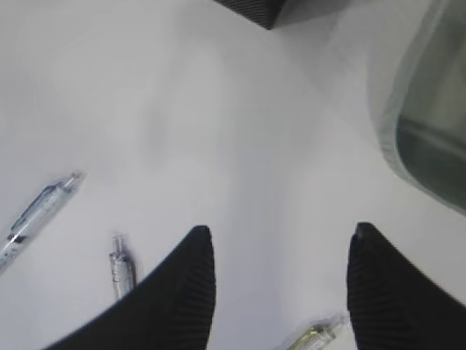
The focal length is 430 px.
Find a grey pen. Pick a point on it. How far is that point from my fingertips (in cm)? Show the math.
Where the fingertips would meet: at (278, 236), depth ~ 12.1 cm
Grey pen: at (124, 279), depth ~ 30.7 cm
Ahead = object depth - fingertip depth = 30.7 - 12.1 = 18.6 cm
Right of the fingertips ~ -11.1 cm
Down from the fingertips ~ 6.9 cm
Straight-line distance = sqrt(ahead**2 + right**2 + down**2) = sqrt(18.6**2 + (-11.1)**2 + 6.9**2) = 22.7 cm
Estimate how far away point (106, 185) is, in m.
0.318
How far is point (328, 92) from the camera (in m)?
0.317
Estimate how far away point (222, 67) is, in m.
0.319
